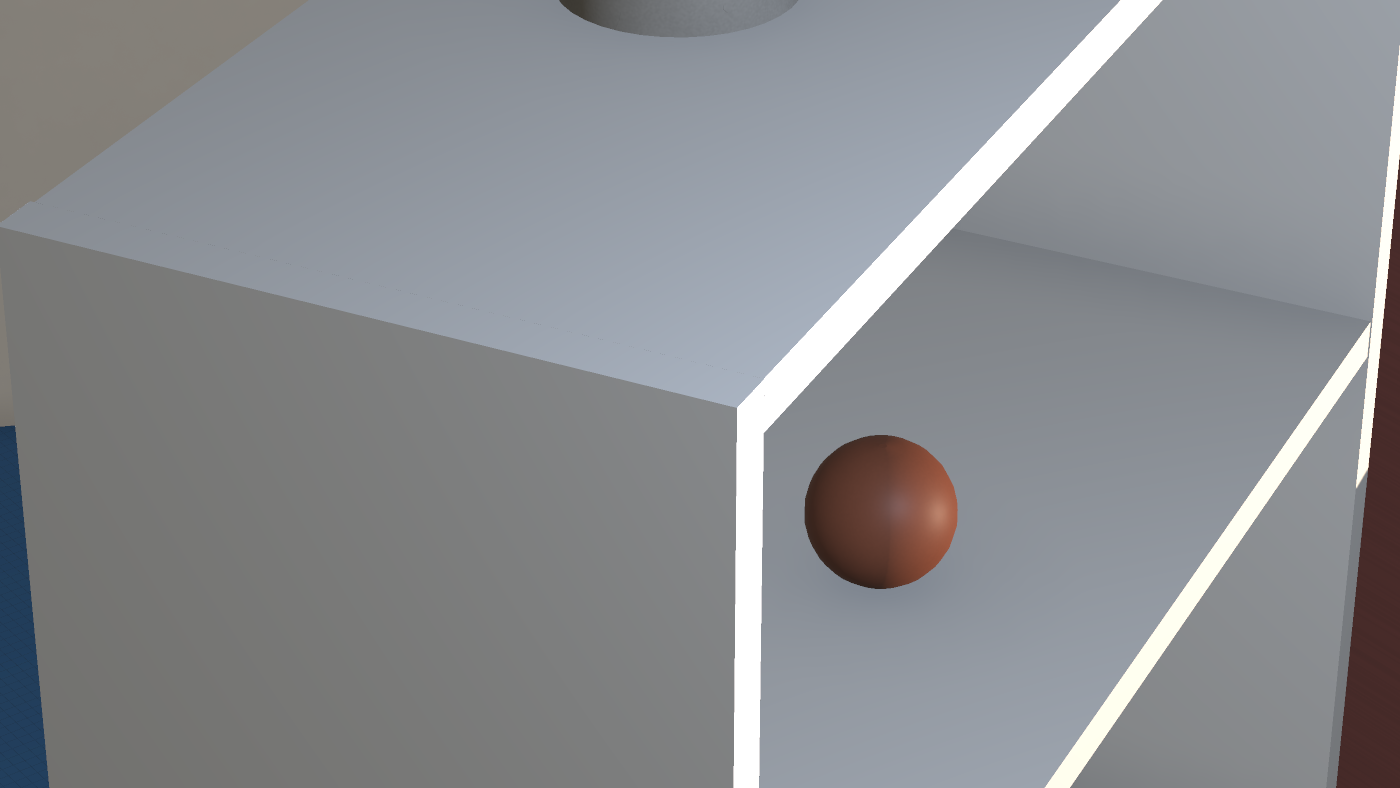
The distance from the camera to the ball seen at (881, 512) is 1.109 m.
The distance from the camera to the spot at (806, 484) is 1.185 m.
The distance from the camera to the spot at (1221, 192) is 1.273 m.
